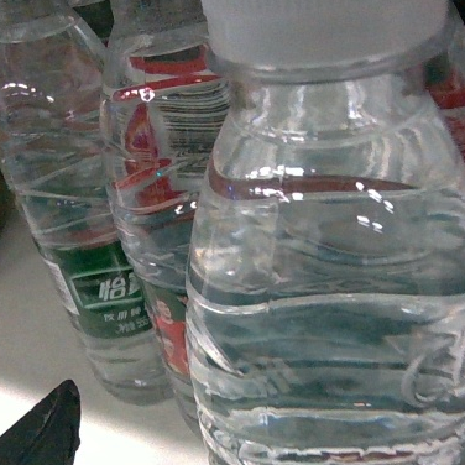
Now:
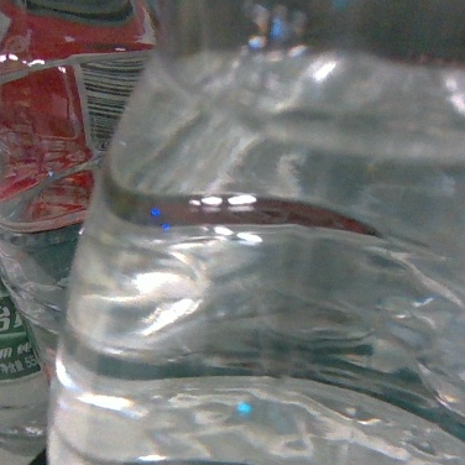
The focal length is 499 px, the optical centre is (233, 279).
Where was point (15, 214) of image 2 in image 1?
[135, 202]
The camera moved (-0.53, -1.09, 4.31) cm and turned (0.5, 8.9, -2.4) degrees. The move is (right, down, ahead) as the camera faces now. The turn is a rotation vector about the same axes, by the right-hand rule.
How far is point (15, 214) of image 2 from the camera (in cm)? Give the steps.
Same point in image 1: (135, 202)
Lens distortion: small
Without the rotation = (135, 202) rotated by (-0.5, -8.9, 2.4) degrees = (55, 197)
Parallax in x = 55 - 15 = 40 px
Pixels from centre = 55 - 233 = -178 px
Depth = (focal length * move right - pixels from centre * move ahead) / parallax = (499 * (-0.53) - (-178) * 4.31) / 40 = (-264.47 - (-767.18)) / 40 = 502.71 / 40 = 12.6 cm
